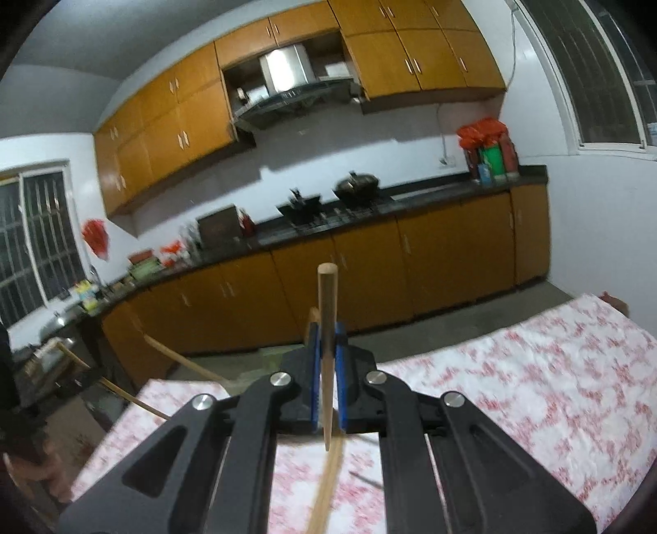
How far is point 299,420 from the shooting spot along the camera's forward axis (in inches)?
2.48

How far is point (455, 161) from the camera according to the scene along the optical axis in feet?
5.552

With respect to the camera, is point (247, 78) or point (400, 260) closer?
point (400, 260)

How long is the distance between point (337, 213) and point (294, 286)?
0.531m

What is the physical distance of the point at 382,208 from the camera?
1.460 metres

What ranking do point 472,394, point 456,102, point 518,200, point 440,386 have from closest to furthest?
point 472,394
point 440,386
point 518,200
point 456,102

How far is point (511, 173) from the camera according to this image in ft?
4.670

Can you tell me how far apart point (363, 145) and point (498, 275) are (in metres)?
1.340

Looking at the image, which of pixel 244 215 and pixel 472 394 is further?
pixel 244 215

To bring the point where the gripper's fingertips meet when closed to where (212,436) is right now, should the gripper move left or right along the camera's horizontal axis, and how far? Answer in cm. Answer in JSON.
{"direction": "left", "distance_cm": 3.3}

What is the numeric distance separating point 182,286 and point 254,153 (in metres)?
1.169

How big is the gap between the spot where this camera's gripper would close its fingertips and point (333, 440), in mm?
288

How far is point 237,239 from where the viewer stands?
6.449 feet

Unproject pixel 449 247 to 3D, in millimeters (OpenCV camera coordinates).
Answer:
(723, -123, 1364)

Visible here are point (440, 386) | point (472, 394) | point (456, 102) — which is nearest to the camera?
point (472, 394)

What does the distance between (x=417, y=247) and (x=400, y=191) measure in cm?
62.5

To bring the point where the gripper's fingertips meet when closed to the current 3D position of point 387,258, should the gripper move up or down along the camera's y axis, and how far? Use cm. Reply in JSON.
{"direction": "up", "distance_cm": 8.8}

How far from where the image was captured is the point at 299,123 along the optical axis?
5.653 feet

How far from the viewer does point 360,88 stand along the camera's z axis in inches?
53.43

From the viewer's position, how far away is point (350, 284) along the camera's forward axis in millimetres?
1489

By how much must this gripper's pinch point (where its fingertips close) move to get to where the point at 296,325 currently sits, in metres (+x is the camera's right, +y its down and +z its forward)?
(-0.198, 0.339, 1.485)

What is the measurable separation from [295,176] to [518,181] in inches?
64.02

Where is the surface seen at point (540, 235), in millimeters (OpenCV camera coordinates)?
(1465, -225, 1261)

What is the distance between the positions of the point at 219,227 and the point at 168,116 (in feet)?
3.467

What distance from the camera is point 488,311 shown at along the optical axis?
1377 mm

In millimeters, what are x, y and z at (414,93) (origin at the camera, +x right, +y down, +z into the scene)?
(584, -1162, 1313)

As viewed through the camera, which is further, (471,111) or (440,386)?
(471,111)
